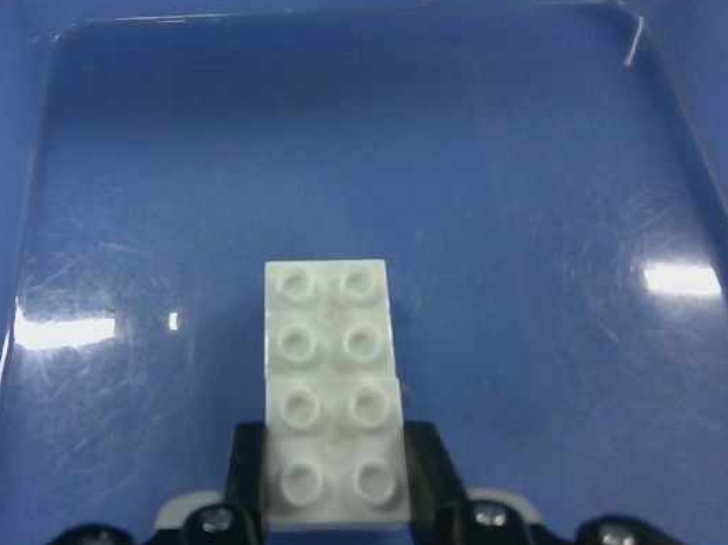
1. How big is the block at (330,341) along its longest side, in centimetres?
6.4 centimetres
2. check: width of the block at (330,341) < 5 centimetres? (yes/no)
yes
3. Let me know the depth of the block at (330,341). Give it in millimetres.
162 millimetres
